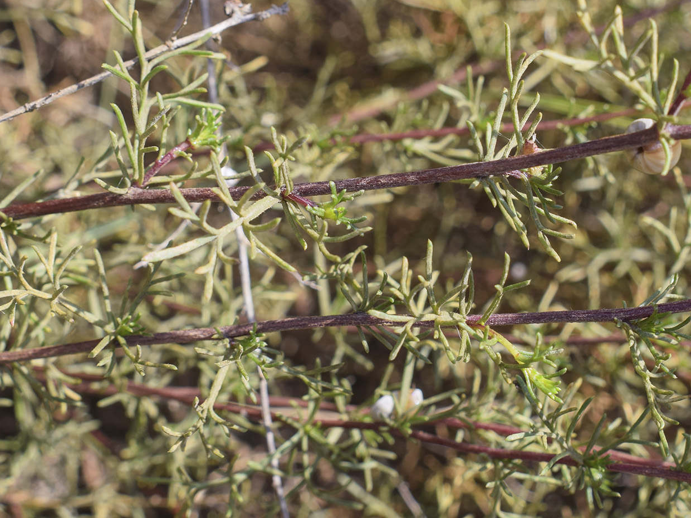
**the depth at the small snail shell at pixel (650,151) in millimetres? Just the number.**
113

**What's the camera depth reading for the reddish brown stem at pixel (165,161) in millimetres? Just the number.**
124

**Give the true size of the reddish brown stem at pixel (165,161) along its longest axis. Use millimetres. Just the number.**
13

